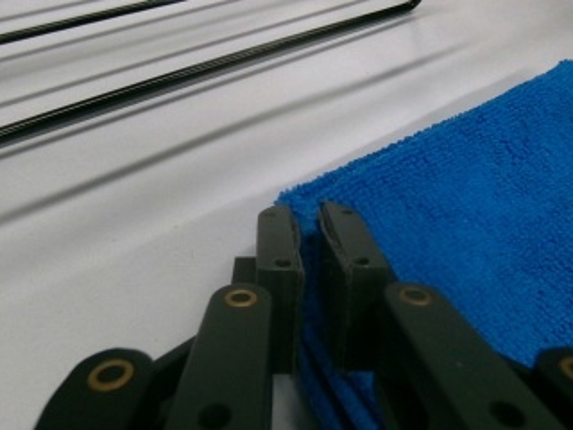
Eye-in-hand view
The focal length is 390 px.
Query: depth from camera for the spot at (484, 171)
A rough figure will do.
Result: Roughly 11 cm.
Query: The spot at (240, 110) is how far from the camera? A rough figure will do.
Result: Roughly 13 cm.
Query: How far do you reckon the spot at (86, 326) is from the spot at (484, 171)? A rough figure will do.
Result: Roughly 12 cm.
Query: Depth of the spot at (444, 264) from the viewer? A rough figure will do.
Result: Roughly 10 cm.
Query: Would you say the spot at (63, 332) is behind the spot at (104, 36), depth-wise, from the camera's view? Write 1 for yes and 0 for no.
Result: 0
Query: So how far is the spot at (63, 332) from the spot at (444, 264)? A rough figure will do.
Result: Roughly 10 cm.
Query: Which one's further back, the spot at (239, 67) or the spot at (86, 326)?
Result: The spot at (239, 67).
